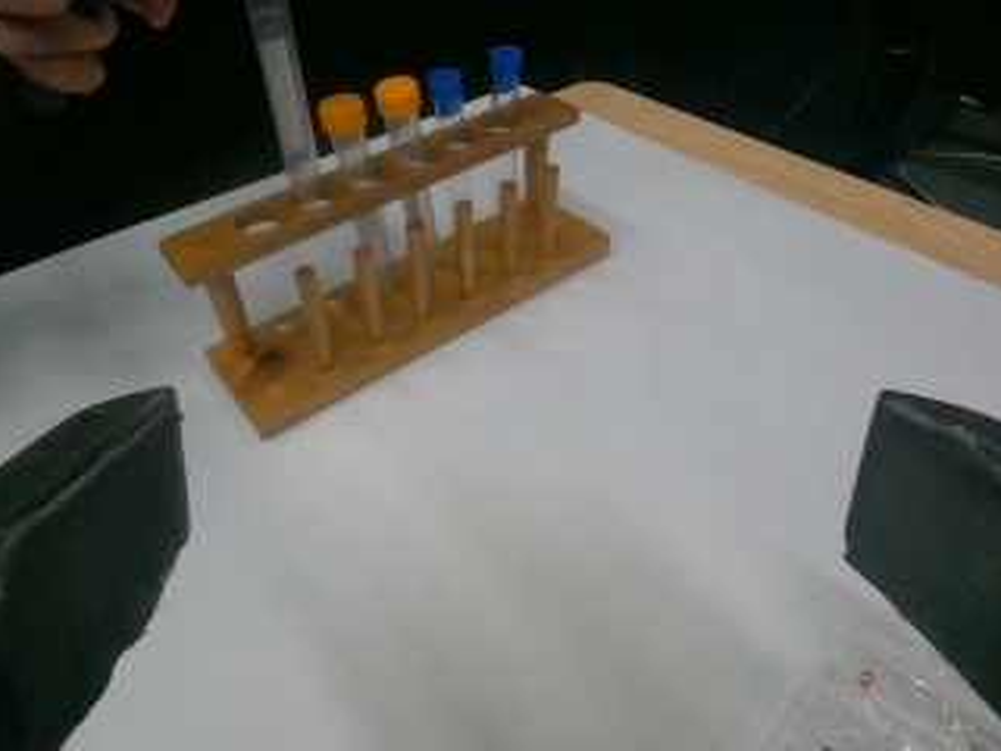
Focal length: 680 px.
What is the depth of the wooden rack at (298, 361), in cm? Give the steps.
Real span: about 19.7 cm
Edge pixels: (224, 334), (555, 192)
Apparent span = sqrt((555 - 224)^2 + (334 - 192)^2) = 360 px
Depth = focal length * real span / apparent span = 680 * 19.7 / 360 = 37.2 cm
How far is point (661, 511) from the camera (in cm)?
29.0
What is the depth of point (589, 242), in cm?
41.2
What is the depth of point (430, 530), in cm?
29.0
